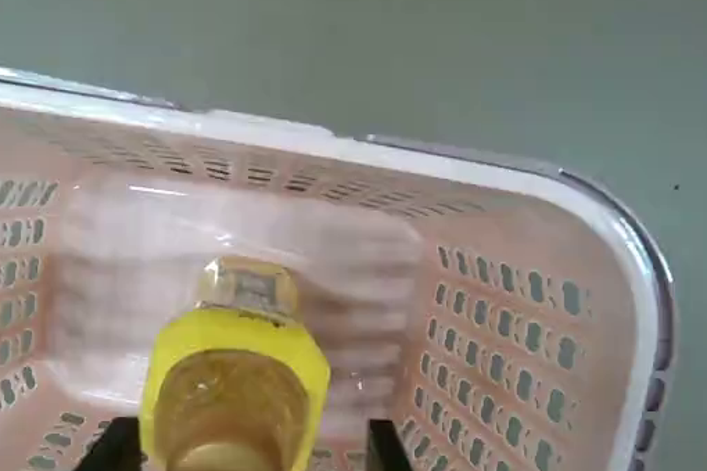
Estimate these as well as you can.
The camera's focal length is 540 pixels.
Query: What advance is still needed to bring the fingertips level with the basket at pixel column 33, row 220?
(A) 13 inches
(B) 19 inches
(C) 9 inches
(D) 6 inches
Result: D
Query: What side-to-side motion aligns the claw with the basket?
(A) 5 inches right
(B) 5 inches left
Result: B
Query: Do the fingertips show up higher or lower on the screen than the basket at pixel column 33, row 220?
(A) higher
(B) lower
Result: B
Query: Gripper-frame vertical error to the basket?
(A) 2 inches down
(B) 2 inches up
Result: B
